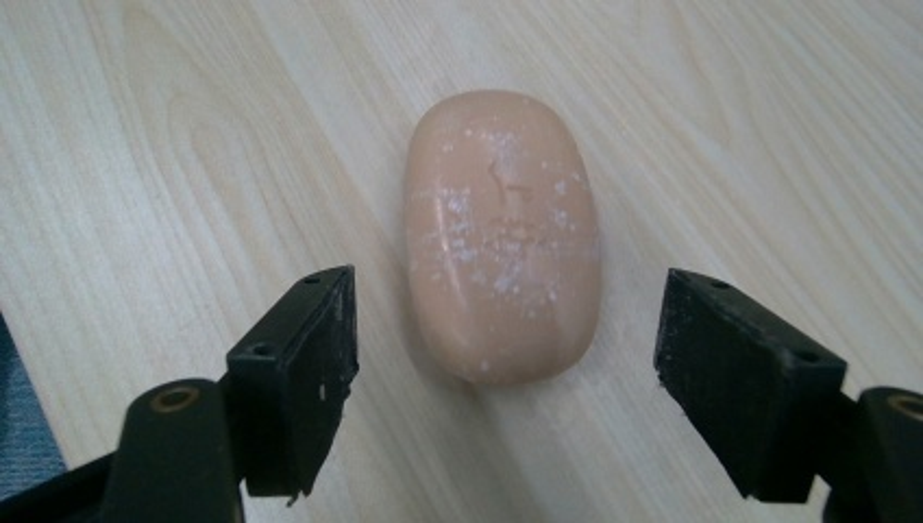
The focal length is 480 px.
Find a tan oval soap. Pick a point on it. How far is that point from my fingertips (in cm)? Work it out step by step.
Where the fingertips would meet: at (498, 288), depth: about 11.2 cm
Tan oval soap: at (501, 229), depth: about 13.3 cm
Ahead = object depth - fingertip depth = 13.3 - 11.2 = 2.1 cm
Right of the fingertips: about 0.3 cm
Down from the fingertips: about -1.5 cm
Straight-line distance = sqrt(ahead^2 + right^2 + down^2) = sqrt(2.1^2 + 0.3^2 + (-1.5)^2) = 2.6 cm
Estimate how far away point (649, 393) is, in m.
0.156
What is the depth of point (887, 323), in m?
0.172
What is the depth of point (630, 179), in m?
0.172
